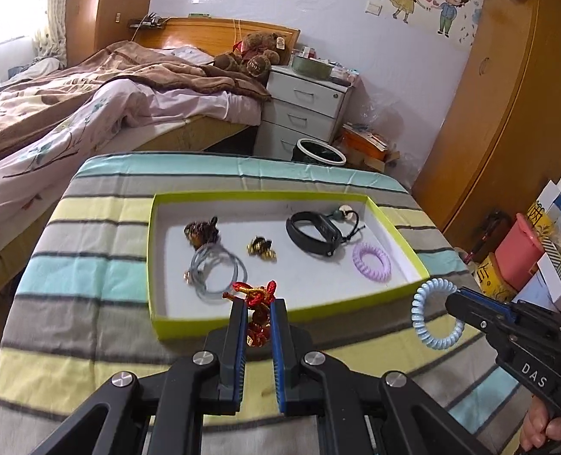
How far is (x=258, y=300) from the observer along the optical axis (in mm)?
129

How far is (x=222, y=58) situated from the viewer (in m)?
1.19

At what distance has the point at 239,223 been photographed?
0.29 m

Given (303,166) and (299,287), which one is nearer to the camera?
(299,287)

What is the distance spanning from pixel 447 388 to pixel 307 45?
1.83 m

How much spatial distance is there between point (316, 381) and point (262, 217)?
252mm

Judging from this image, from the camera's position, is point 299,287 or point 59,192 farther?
point 59,192

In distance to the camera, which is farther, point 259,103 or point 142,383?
point 259,103

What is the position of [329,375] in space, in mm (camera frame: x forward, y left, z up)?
(67, -15, -43)

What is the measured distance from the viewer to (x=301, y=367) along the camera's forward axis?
7.3cm

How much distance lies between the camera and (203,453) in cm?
11.8

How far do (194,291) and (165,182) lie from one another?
0.18 m

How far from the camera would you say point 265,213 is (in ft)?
1.04

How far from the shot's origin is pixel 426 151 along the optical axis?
151.9 centimetres

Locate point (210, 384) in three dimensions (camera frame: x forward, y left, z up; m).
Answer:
(0.065, 0.020, -0.045)

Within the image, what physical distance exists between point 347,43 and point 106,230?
1.72 m

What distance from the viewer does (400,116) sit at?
1.46m

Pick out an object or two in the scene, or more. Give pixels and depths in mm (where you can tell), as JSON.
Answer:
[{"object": "dark clip", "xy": [201, 231], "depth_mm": 246}, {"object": "light blue spiral tie", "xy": [433, 311]}, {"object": "striped cloth", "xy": [91, 345], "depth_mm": 145}, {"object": "purple spiral tie", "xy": [371, 261]}, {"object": "bed", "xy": [48, 122], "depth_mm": 516}, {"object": "black watch band", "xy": [313, 232]}]
